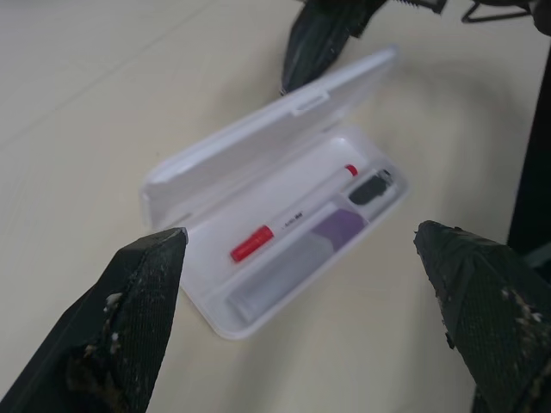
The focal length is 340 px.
Q: Less than 520 mm between the lens and the spot at (293, 265)? Return a boolean.
A: true
Q: camera distance: the spot at (158, 323) less than the spot at (455, 181)? Return a boolean.
A: true
Q: Estimate the distance that separates the spot at (314, 280) and the spot at (293, 265). Give it in mm. No need to be exact.
A: ~19 mm
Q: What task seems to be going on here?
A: The robot seems to be packing or closing a pencil case on the table.
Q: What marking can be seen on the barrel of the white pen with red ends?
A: It has a small line of dark printed text.
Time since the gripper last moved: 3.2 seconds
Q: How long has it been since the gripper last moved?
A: It has been 3.2 seconds since the gripper last moved.
Q: How far is the spot at (455, 181) located from the spot at (516, 327) in mm? No need to be exact.
A: ~285 mm
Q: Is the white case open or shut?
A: It is open.
